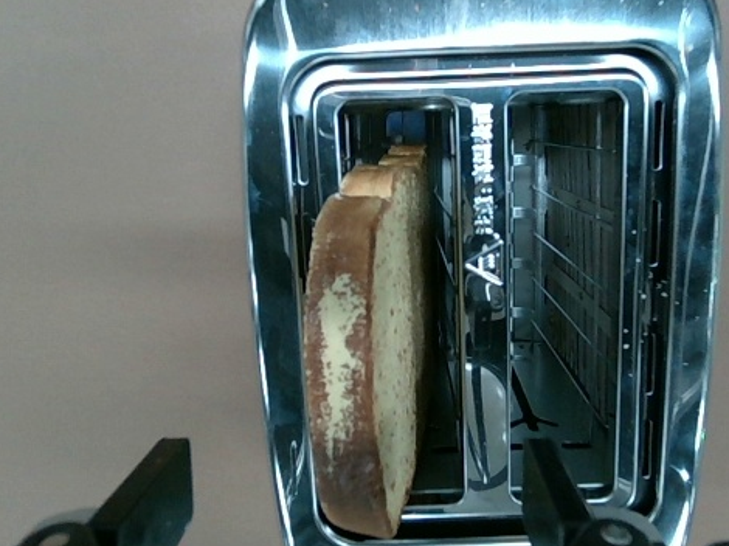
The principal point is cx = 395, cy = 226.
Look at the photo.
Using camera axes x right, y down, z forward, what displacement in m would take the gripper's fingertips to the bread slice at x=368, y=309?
0.004, -0.042, -0.017
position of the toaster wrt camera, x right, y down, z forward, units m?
0.041, -0.054, 0.177
